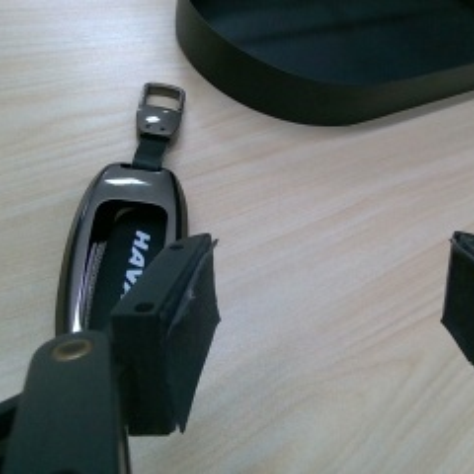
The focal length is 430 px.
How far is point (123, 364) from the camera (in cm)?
6.9
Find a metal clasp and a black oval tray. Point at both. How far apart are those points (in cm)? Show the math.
Metal clasp: pixel (160, 107), depth ≈ 21.0 cm
Black oval tray: pixel (326, 62), depth ≈ 28.1 cm
Difference in the image plane ≈ 10.1 cm
Depth difference = 28.1 - 21.0 = 7.1 cm
Distance = √(difference in the image plane² + depth difference²) = √(10.1² + 7.1²) = 12.3 cm
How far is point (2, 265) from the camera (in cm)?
15.4
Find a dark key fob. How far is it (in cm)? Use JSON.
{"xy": [131, 222], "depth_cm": 15.9}
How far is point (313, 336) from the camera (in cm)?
17.2
